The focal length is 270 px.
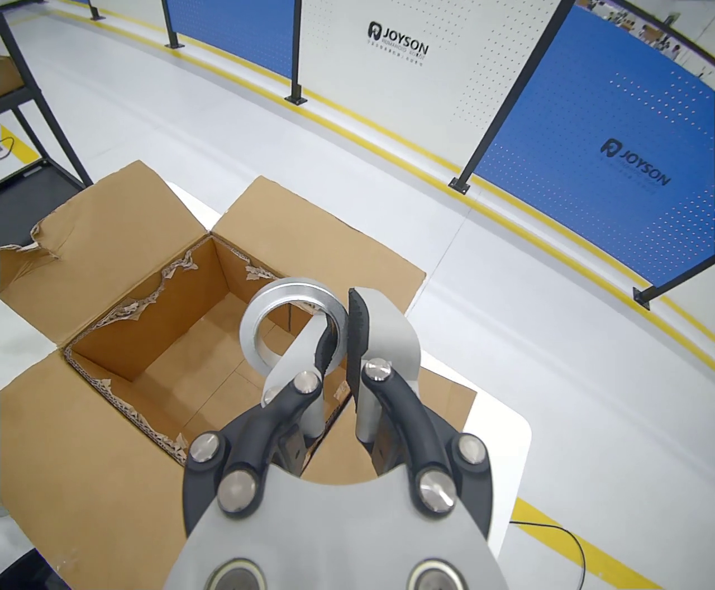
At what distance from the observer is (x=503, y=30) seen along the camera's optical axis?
1283 mm

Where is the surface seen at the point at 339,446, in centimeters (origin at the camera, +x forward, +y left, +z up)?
(27.8, 1.4, -15.2)

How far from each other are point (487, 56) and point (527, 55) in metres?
0.203

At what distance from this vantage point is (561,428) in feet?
3.841

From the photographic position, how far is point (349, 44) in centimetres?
171.0

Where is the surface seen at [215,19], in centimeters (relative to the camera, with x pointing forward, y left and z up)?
(194.0, 109.5, 220.3)

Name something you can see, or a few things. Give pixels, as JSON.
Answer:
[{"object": "silver metal ring", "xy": [290, 329]}]

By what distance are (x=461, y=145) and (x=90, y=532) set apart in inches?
87.79

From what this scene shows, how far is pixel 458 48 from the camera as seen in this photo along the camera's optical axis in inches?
56.69

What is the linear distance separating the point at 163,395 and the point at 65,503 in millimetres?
218

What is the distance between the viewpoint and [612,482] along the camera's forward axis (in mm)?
1092

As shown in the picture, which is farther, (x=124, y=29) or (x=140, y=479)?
(x=124, y=29)

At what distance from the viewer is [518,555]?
0.896m

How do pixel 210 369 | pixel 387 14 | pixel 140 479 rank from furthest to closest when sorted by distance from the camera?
pixel 387 14, pixel 210 369, pixel 140 479

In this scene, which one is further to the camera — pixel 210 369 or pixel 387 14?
pixel 387 14

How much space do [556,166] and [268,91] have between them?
2.104 m

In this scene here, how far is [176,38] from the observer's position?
7.107 feet

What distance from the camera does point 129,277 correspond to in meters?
0.327
